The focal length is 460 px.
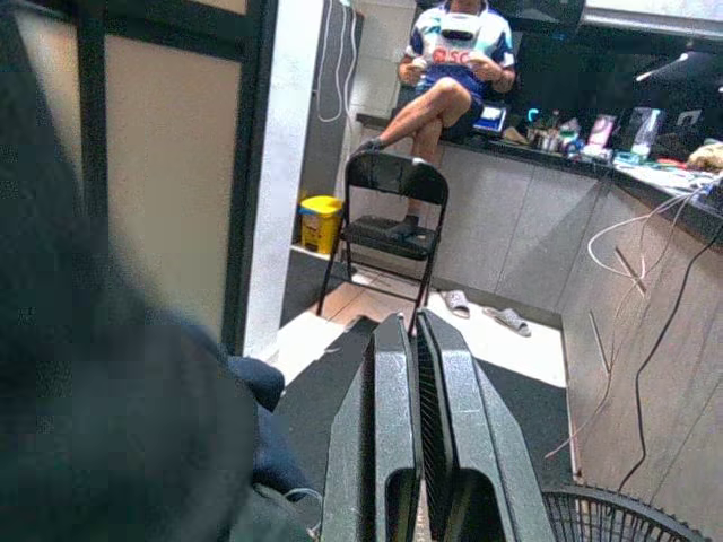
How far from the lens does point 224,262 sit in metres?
1.07

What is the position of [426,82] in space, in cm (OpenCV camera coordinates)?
(25.8, -73.7, 183.3)

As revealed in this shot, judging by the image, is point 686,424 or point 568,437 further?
point 568,437

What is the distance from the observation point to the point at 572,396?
1.43m

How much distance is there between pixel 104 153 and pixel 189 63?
23.4 centimetres

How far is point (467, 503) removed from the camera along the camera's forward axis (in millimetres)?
70

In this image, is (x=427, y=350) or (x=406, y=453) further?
(x=427, y=350)

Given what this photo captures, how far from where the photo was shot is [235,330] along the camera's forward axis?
3.708 feet

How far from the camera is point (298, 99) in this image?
1.10 m

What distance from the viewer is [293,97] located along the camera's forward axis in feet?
3.54

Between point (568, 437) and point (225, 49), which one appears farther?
point (568, 437)

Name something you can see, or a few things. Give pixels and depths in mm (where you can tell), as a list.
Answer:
- black folding chair (390, 215)
- person (455, 68): 1784 mm

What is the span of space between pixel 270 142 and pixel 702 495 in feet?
3.30

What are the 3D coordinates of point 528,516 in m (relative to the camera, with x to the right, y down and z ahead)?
(0.024, 0.035, 0.065)

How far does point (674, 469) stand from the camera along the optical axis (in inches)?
28.85

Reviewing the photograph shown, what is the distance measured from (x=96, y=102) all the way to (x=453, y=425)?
86.0 cm

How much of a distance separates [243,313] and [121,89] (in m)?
0.56

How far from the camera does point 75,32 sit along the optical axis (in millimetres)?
699
